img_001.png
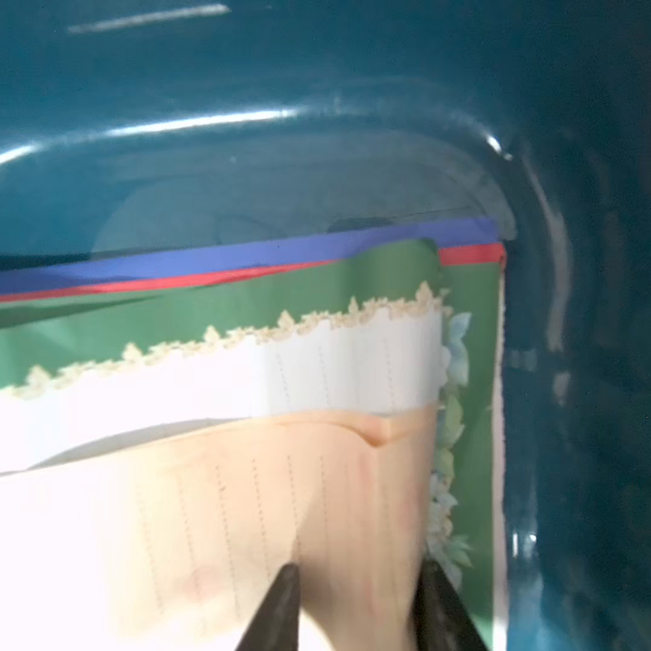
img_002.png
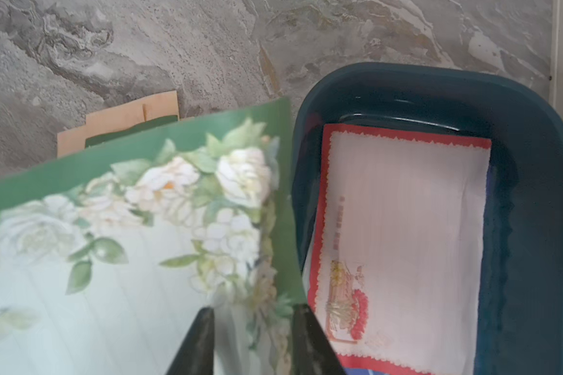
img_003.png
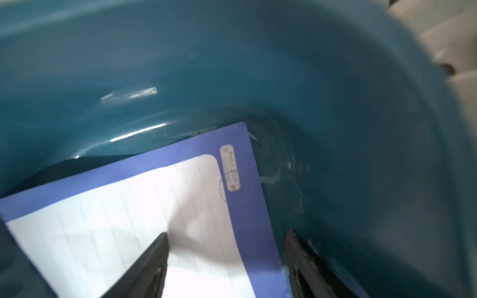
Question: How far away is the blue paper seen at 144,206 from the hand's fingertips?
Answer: 5.1 centimeters.

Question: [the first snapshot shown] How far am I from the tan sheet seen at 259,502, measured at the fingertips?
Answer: 3.4 centimeters.

